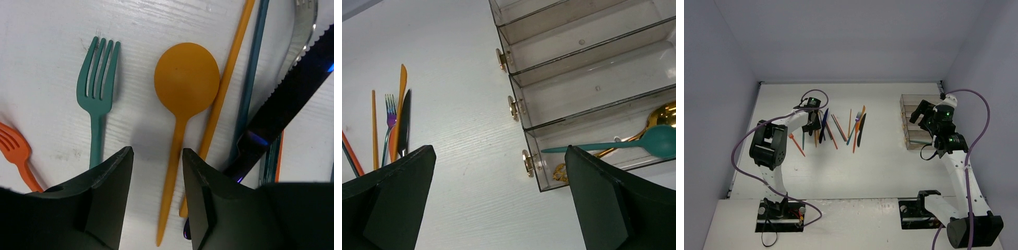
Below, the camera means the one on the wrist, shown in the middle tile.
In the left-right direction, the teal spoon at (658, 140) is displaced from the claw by 19.9 cm right.
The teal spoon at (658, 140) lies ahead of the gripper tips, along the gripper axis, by 9.6 cm.
